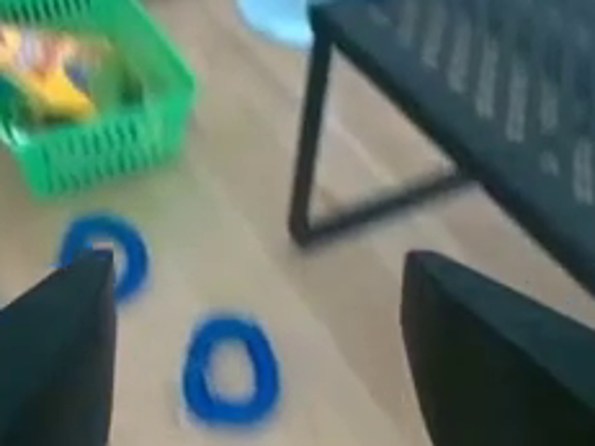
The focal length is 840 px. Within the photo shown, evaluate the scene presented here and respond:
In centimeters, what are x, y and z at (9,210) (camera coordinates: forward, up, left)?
(45.9, 0.7, 16.4)

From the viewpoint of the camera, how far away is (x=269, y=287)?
44.0 centimetres

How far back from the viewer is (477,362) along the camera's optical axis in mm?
90

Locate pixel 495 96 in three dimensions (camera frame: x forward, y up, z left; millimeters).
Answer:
(312, 47, -71)

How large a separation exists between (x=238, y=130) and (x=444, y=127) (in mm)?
238

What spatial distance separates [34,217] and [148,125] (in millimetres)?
82

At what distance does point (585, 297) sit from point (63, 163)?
28.4 centimetres

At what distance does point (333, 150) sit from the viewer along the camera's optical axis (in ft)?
1.689

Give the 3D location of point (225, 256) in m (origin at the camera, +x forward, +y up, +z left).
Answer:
(0.452, -0.017, 0.040)

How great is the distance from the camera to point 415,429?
1.289ft

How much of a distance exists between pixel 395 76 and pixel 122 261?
0.633ft

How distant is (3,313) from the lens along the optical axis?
0.080 m

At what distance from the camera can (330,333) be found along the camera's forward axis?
0.424 meters

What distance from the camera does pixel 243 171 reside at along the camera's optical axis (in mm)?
496

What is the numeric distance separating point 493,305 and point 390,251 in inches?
14.67

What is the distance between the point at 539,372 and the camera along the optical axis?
0.079 m

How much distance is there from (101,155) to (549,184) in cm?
26.4

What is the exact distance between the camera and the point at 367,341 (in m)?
0.423
